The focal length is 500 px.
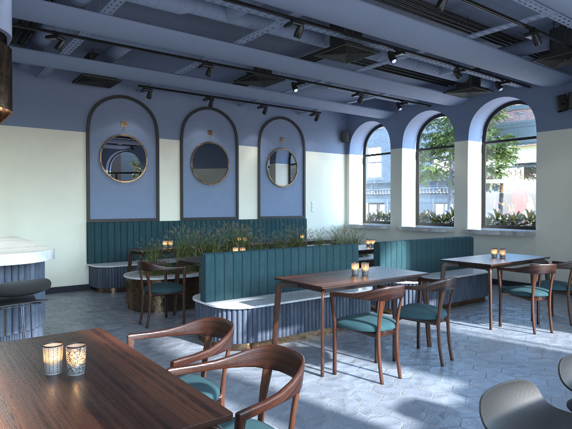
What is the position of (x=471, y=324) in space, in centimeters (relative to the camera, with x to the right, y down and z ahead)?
(224, 133, 598)

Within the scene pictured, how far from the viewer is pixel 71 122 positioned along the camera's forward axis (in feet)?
27.1

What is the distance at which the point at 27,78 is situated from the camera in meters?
7.84

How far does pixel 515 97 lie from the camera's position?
28.5 feet

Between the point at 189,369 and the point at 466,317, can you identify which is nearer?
the point at 189,369

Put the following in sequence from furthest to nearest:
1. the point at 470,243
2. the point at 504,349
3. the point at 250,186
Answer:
the point at 250,186
the point at 470,243
the point at 504,349

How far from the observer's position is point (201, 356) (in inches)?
96.1

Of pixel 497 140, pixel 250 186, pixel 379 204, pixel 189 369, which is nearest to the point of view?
pixel 189 369

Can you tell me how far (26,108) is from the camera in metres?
7.84

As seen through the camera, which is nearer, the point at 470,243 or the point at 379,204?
the point at 470,243

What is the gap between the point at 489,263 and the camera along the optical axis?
5867 millimetres

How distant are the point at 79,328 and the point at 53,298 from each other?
2.26 m

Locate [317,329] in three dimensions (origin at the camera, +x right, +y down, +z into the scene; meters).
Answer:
(0.34, 1.25, 5.40)

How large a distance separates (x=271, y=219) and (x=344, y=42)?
5283 millimetres

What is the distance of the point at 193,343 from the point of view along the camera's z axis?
5.18m

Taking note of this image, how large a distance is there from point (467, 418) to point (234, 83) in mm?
7690

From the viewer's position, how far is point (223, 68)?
890cm

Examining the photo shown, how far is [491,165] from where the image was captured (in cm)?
959

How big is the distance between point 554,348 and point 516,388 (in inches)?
154

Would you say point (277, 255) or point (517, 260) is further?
point (517, 260)

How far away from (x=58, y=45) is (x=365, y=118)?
24.0 feet

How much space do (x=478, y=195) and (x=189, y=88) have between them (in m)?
5.83

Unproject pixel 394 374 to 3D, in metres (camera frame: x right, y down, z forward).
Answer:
(0.93, 1.36, 4.22)
